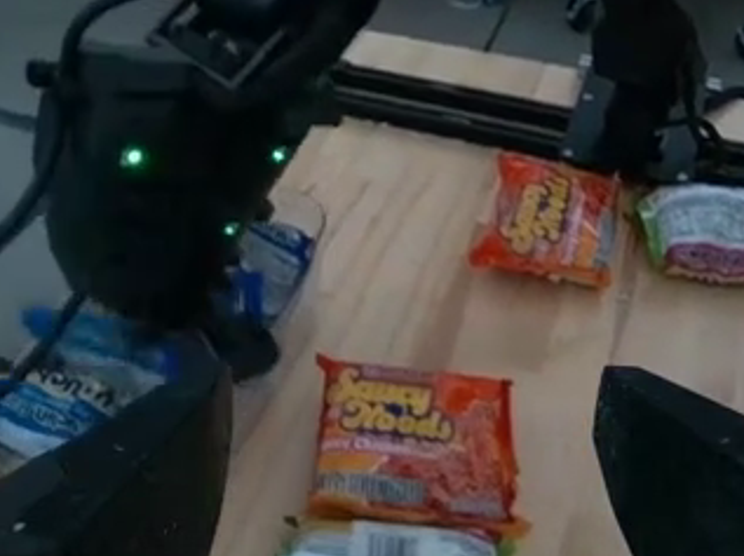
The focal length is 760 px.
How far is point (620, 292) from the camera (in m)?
0.649
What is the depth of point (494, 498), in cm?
47.7
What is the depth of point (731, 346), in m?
0.606
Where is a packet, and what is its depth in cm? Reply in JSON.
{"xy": [548, 238], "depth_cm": 64.7}
